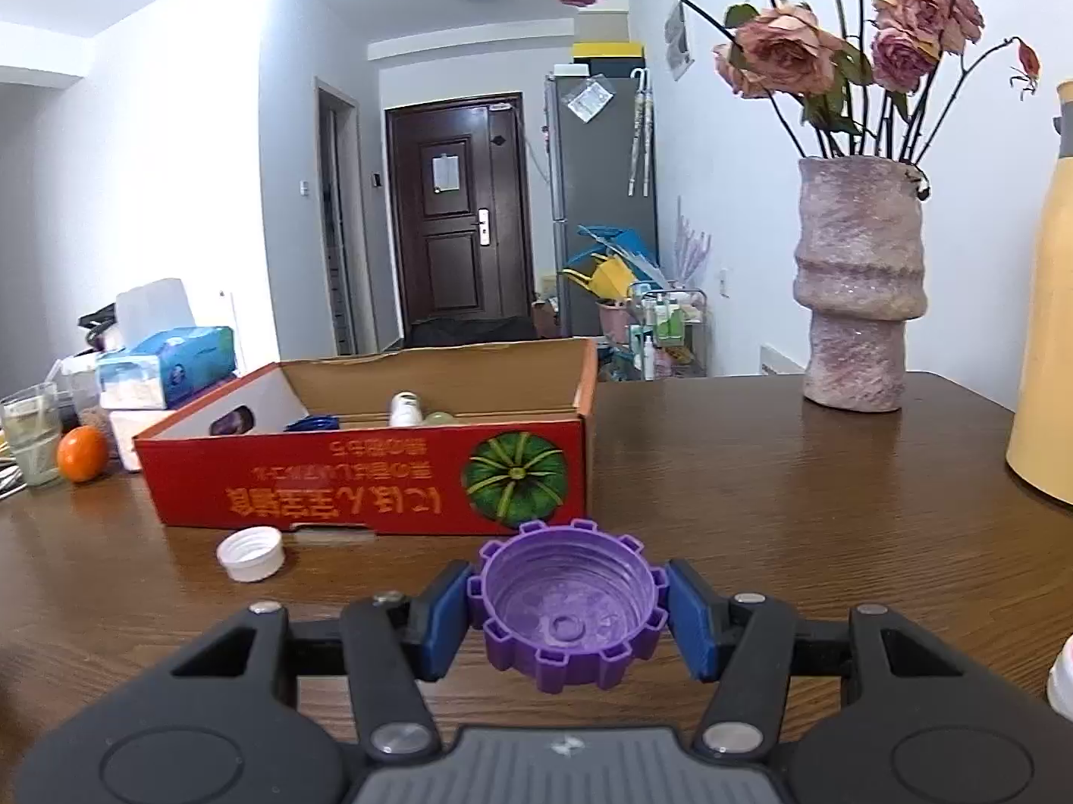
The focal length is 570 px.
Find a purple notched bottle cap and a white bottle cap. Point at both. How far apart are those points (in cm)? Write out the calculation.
Purple notched bottle cap: pixel (569, 609), depth ≈ 13.2 cm
White bottle cap: pixel (252, 554), depth ≈ 28.2 cm
Gap in the image plane ≈ 18.3 cm
Depth gap = 28.2 - 13.2 = 15.0 cm
Straight-line distance = √(gap in the image plane² + depth gap²) = √(18.3² + 15.0²) = 23.7 cm
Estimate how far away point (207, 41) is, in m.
1.911
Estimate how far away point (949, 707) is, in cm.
5.4
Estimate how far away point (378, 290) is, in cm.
415.1
